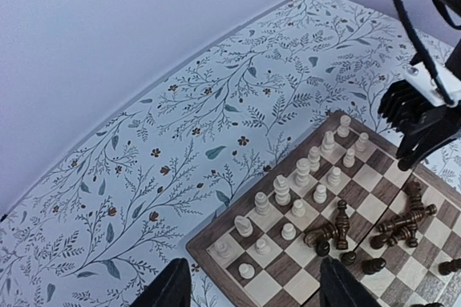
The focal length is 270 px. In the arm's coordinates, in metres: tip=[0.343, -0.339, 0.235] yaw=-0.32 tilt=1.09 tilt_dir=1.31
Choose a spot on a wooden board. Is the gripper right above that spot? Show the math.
Wooden board: at (278, 298)
Spot straight below the gripper: (276, 297)
Offset right in the picture ≈ 0.003 m
Offset up in the picture ≈ -0.001 m
Picture right, in the arm's axes = (cos(yaw), sin(yaw)) = (cos(-0.32), sin(-0.32)) = (0.949, -0.315)
Picture up, in the arm's axes = (-sin(yaw), cos(yaw)) = (0.315, 0.949)
Move = offset right × picture right + offset up × picture up = 0.003 × (0.949, -0.315) + (-0.001) × (0.315, 0.949) = (0.003, -0.002) m
Target = tip + move = (0.343, -0.339) + (0.003, -0.002) = (0.346, -0.341) m
Distance to move = √(0.003² + (-0.002)²) = 0.004 m
Lined up (within 0.02 m)? 0.004 < 0.02, so yes
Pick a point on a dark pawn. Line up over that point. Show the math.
Dark pawn: at (446, 268)
Spot straight below the gripper: (276, 297)
Offset right in the picture ≈ 0.194 m
Offset up in the picture ≈ 0.003 m
Picture right, in the arm's axes = (cos(yaw), sin(yaw)) = (cos(-0.32), sin(-0.32)) = (0.949, -0.315)
Picture up, in the arm's axes = (-sin(yaw), cos(yaw)) = (0.315, 0.949)
Move = offset right × picture right + offset up × picture up = 0.194 × (0.949, -0.315) + 0.003 × (0.315, 0.949) = (0.185, -0.058) m
Target = tip + move = (0.343, -0.339) + (0.185, -0.058) = (0.528, -0.397) m
Distance to move = √(0.185² + (-0.058)²) = 0.194 m
Lined up before moving (within 0.02 m)? 0.194 ≥ 0.02, so no
